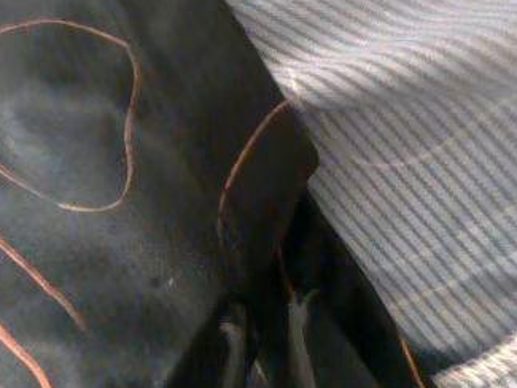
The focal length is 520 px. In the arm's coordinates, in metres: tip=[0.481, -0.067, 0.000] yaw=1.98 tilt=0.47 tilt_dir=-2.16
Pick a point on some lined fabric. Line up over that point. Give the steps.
Lined fabric: at (514, 38)
Where the gripper would land: (268, 324)
Offset right in the picture ≈ 0.042 m
Offset up in the picture ≈ 0.052 m
Picture right, in the arm's axes = (cos(yaw), sin(yaw)) = (cos(1.98), sin(1.98)) = (-0.398, 0.917)
Picture up, in the arm's axes = (-sin(yaw), cos(yaw)) = (-0.917, -0.398)
Move = offset right · picture right + offset up · picture up = 0.042 · (-0.398, 0.917) + 0.052 · (-0.917, -0.398) = (-0.064, 0.018) m
New position = tip + move = (0.481, -0.067) + (-0.064, 0.018) = (0.417, -0.049) m
Length of the move = √((-0.064)² + 0.018²) = 0.066 m
Lined up to begin with (within 0.02 m)? 0.066 ≥ 0.02, so no
